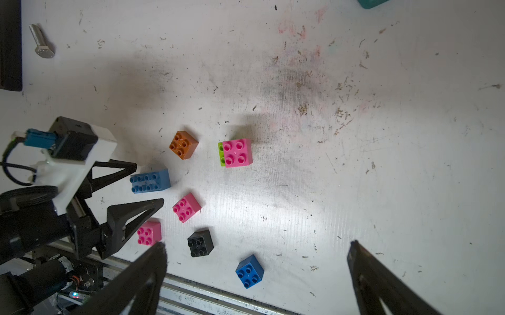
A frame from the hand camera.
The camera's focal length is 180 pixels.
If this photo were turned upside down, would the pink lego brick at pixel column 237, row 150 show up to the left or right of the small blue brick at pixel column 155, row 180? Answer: left
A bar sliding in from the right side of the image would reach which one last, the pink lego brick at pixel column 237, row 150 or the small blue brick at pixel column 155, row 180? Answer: the small blue brick
